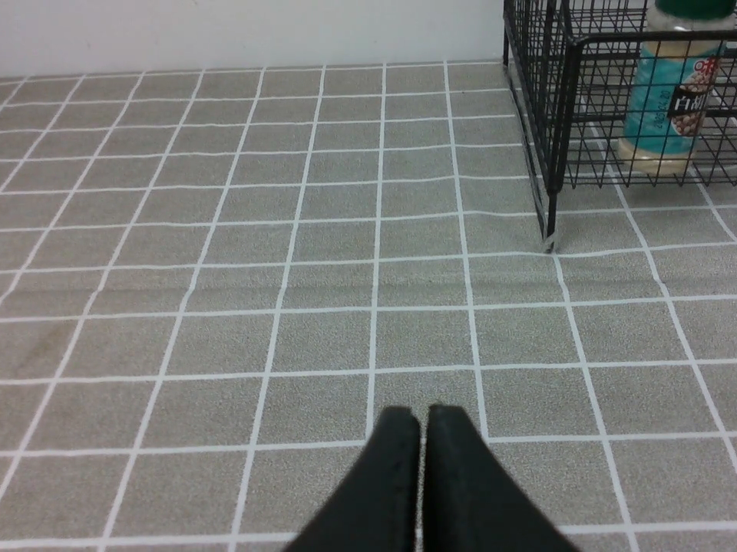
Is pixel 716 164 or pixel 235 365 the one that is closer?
pixel 235 365

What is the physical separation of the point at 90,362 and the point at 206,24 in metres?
0.314

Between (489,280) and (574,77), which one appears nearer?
(574,77)

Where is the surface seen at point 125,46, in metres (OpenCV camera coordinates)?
(-0.188, -0.179, 0.557)

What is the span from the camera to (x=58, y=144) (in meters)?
0.489

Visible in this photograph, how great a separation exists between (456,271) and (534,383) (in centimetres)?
8.3

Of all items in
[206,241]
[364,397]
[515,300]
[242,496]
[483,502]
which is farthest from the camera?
[206,241]

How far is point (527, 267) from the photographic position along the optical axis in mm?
359

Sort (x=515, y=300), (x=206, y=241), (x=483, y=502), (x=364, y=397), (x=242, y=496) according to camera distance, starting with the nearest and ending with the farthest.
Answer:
(x=483, y=502)
(x=242, y=496)
(x=364, y=397)
(x=515, y=300)
(x=206, y=241)

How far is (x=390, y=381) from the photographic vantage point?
1.010 ft

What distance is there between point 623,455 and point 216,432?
0.548 ft

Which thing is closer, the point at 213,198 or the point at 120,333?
the point at 120,333

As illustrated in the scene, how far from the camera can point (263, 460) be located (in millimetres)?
282

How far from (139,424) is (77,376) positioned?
4.5 cm

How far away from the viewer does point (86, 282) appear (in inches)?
14.81

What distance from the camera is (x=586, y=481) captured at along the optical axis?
10.32 inches

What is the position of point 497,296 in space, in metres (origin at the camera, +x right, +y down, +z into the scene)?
(0.065, 0.010, 0.345)

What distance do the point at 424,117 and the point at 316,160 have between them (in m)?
0.089

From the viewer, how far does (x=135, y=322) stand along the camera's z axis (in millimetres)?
350

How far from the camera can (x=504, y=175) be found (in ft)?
1.401

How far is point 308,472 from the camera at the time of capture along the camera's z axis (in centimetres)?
27.6

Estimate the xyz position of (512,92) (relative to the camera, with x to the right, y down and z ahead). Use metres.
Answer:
(0.106, -0.135, 0.506)

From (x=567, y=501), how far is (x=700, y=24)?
0.756ft
